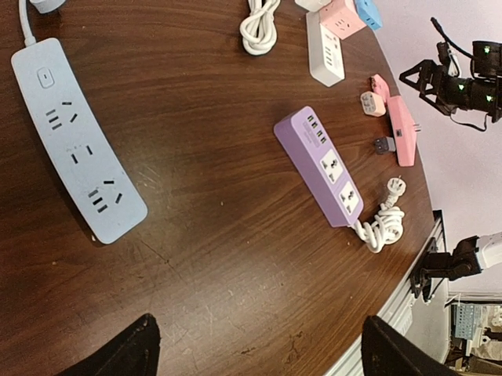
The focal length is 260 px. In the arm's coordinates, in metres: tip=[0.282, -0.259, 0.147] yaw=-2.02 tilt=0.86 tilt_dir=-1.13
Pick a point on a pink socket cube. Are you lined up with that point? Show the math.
Pink socket cube: at (340, 19)
Spot straight below the gripper: (162, 285)
Error right in the picture ≈ 0.212 m
Error up in the picture ≈ 0.383 m
Picture right, in the arm's axes = (cos(yaw), sin(yaw)) = (cos(-2.02), sin(-2.02)) = (-0.434, -0.901)
Picture up, in the arm's axes = (-sin(yaw), cos(yaw)) = (0.901, -0.434)
Move = error right · picture right + error up · picture up = 0.212 · (-0.434, -0.901) + 0.383 · (0.901, -0.434) = (0.253, -0.357) m
New position = tip + move = (0.282, -0.259) + (0.253, -0.357) = (0.535, -0.616) m
Distance to move = √(0.253² + (-0.357)²) = 0.438 m
Lined up (within 0.02 m)? 0.438 ≥ 0.02, so no
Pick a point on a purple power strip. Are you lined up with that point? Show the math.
Purple power strip: at (302, 135)
Spot straight below the gripper: (162, 285)
Error right in the picture ≈ 0.136 m
Error up in the picture ≈ 0.158 m
Picture right, in the arm's axes = (cos(yaw), sin(yaw)) = (cos(-2.02), sin(-2.02)) = (-0.434, -0.901)
Picture up, in the arm's axes = (-sin(yaw), cos(yaw)) = (0.901, -0.434)
Move = error right · picture right + error up · picture up = 0.136 · (-0.434, -0.901) + 0.158 · (0.901, -0.434) = (0.083, -0.191) m
New position = tip + move = (0.282, -0.259) + (0.083, -0.191) = (0.365, -0.450) m
Distance to move = √(0.083² + (-0.191)²) = 0.208 m
Lined up (within 0.02 m)? 0.208 ≥ 0.02, so no
